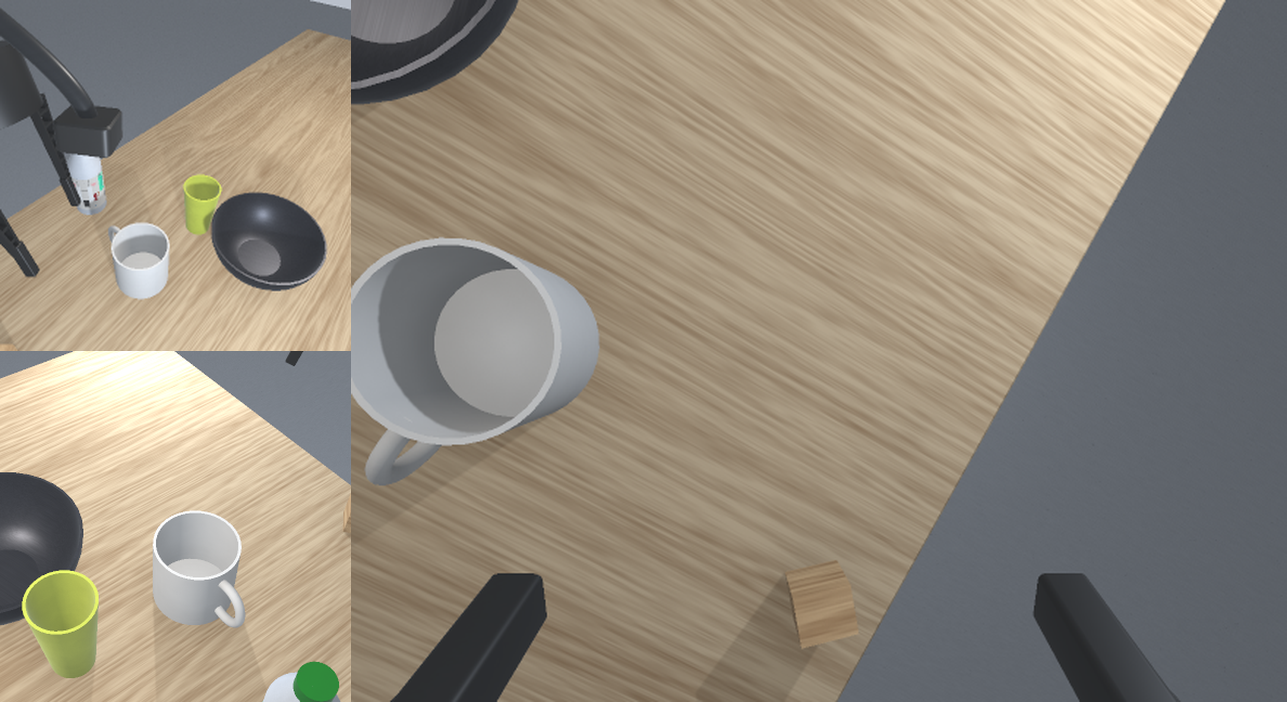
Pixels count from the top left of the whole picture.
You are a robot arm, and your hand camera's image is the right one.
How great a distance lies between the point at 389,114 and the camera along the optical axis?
32.9 cm

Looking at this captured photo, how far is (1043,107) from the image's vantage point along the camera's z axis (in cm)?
39.4

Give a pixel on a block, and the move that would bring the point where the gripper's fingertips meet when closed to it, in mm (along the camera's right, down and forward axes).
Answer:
(821, 602), offset (5, 100, 231)

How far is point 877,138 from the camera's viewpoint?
1.230 ft

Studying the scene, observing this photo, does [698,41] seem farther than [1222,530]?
No

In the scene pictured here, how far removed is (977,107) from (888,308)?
0.474ft

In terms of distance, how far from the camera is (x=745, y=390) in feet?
1.19

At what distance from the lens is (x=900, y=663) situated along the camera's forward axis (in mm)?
1050

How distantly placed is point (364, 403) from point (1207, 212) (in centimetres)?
133.5

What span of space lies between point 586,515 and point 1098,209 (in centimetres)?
38.2

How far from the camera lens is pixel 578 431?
0.35 meters

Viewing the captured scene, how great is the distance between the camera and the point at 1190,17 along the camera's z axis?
412 mm

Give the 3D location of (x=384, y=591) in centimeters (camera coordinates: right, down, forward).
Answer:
(-24.2, 13.4, 33.0)

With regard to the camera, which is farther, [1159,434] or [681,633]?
[1159,434]

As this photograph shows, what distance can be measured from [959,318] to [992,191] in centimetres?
8.6

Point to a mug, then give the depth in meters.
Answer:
[463,349], 0.332 meters

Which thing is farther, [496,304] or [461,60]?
[496,304]

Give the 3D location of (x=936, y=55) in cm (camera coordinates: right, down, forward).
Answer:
(7.6, -19.1, 38.1)

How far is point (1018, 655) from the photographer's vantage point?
1.09 metres
